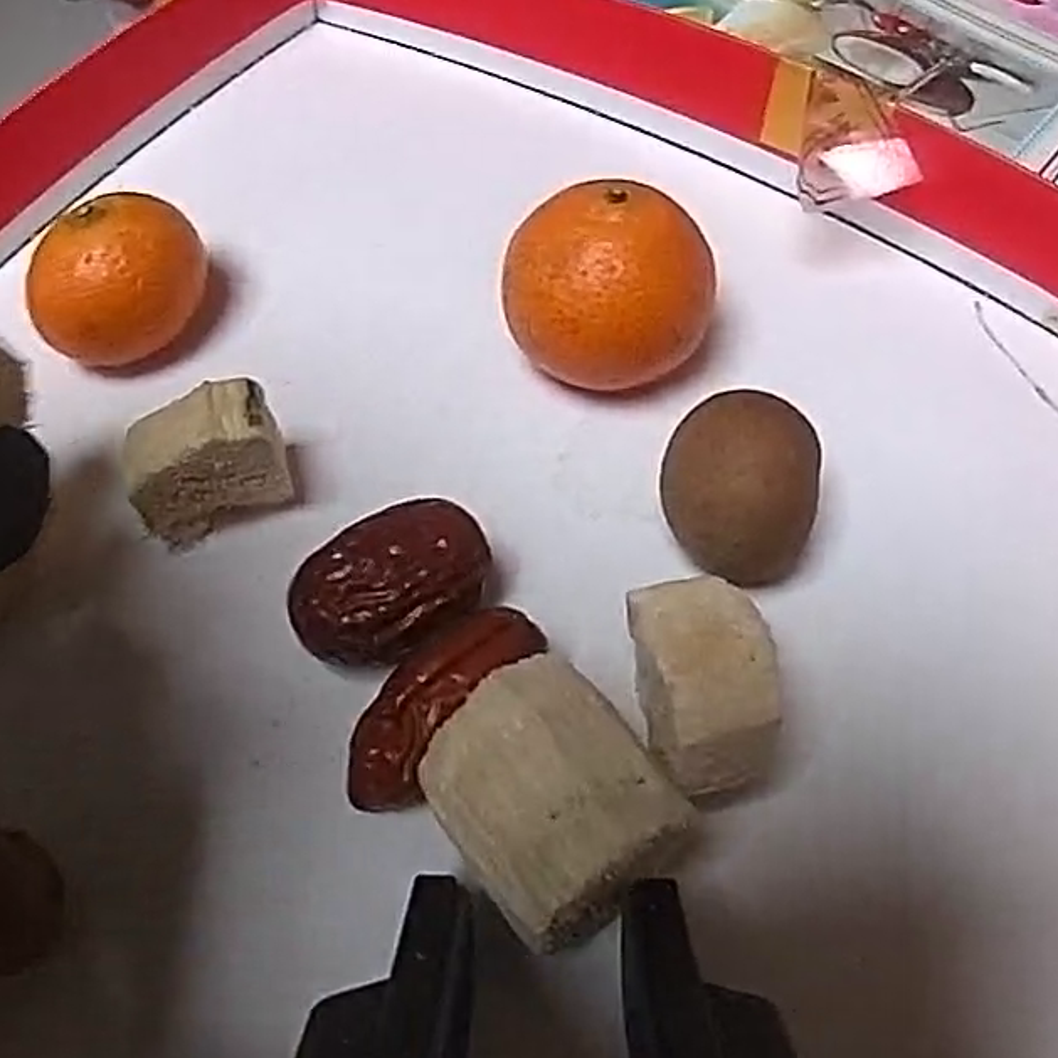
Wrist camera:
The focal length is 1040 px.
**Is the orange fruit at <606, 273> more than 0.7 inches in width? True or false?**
true

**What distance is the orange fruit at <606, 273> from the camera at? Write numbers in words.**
six inches

